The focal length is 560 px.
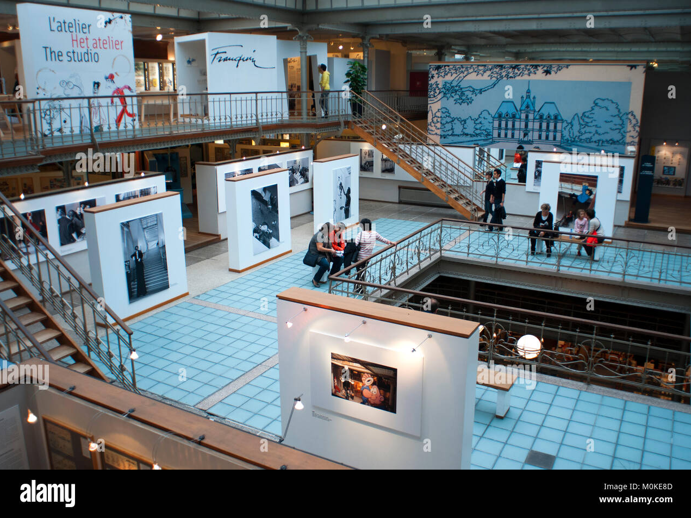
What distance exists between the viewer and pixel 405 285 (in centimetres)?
1262

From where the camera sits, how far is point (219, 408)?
8018 mm

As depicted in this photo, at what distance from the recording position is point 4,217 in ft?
31.4

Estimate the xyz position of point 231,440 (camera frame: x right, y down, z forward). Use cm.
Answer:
(-76, 121, 372)

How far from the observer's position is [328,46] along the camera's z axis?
2889 centimetres

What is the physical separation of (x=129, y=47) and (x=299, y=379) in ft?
39.6

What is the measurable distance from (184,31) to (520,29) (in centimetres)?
1209

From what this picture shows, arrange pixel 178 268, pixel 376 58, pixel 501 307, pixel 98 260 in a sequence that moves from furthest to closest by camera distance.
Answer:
1. pixel 376 58
2. pixel 178 268
3. pixel 98 260
4. pixel 501 307

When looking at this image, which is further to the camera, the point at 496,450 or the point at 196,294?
the point at 196,294

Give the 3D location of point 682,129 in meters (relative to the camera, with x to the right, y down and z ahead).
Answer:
(13.52, -5.20, 22.46)

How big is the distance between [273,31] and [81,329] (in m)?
18.6

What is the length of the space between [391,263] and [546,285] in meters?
3.99

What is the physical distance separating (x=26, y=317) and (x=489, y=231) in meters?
11.0

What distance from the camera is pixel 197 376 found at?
8925 millimetres

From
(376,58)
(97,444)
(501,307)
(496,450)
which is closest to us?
(97,444)

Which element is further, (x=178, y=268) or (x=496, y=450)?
(x=178, y=268)

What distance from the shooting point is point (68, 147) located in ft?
39.3

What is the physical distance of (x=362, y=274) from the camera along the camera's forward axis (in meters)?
11.0

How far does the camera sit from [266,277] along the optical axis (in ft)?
44.4

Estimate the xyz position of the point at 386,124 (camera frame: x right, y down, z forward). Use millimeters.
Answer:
(1458, -4799, 19998)

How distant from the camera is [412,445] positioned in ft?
19.6

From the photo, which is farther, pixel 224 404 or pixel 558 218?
pixel 558 218

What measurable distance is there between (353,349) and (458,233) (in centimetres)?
1148
